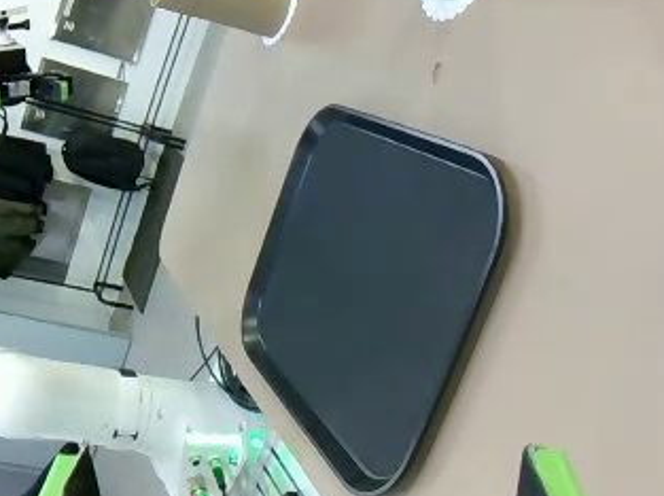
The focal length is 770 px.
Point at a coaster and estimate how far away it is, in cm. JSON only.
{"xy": [438, 7], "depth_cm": 61.6}
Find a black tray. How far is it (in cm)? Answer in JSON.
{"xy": [385, 238], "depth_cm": 61.2}
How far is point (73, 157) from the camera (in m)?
4.00
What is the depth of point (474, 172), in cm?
52.8
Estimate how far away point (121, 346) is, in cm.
443.2
